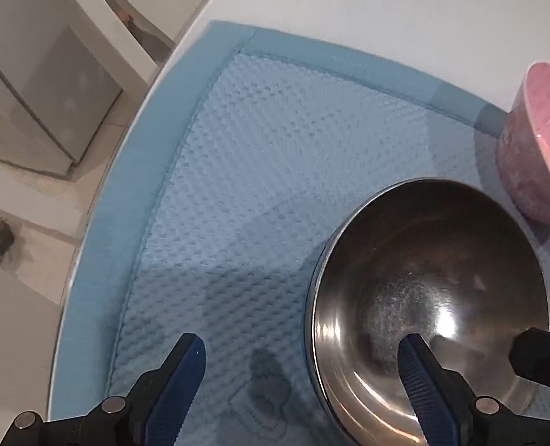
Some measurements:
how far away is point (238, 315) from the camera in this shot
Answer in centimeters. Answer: 15.8 cm.
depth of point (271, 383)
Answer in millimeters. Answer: 149 mm.
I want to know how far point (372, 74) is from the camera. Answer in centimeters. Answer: 20.7 cm.
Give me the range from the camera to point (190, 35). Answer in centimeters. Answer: 22.2 cm.
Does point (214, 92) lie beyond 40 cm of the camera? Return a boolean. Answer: False
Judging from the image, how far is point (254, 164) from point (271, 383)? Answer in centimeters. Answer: 11.5 cm.
